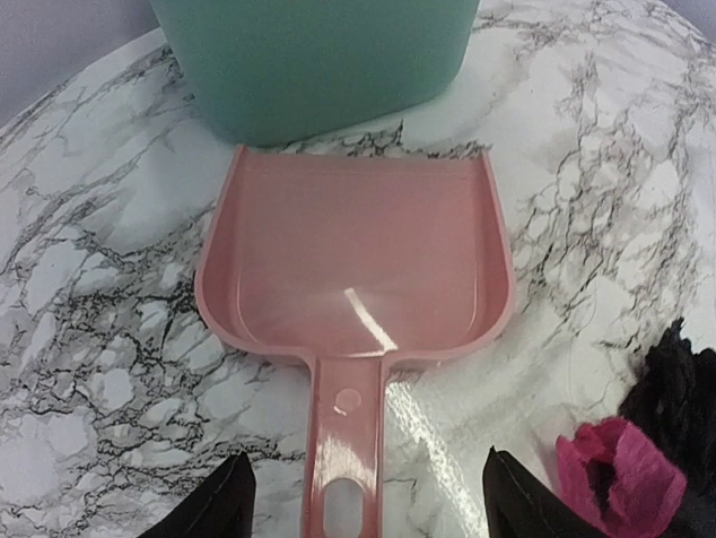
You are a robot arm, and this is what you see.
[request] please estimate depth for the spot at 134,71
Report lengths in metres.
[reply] 0.273 m
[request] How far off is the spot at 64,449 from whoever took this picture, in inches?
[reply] 5.9 in
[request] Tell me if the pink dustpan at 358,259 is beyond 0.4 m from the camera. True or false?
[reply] False
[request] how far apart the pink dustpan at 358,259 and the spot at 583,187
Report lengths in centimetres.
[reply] 15.1 cm
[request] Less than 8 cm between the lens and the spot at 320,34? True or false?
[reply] False
